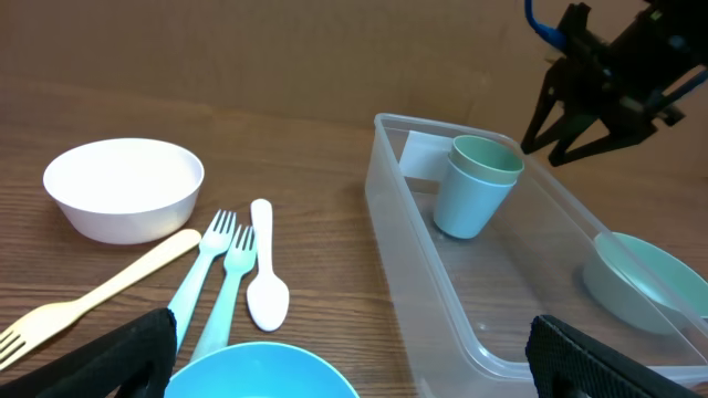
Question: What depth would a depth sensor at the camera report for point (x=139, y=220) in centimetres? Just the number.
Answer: 28.0

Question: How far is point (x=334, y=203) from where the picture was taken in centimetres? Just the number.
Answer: 42.8

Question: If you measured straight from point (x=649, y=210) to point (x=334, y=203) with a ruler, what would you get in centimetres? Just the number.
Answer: 59.0

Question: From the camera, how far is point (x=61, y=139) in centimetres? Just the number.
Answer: 40.5

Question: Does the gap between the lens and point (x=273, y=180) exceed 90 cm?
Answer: Nope

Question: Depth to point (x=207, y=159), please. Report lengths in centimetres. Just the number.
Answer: 44.2

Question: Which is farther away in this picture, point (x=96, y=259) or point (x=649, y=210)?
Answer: point (x=649, y=210)

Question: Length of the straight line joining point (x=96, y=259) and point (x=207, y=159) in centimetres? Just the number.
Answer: 18.5

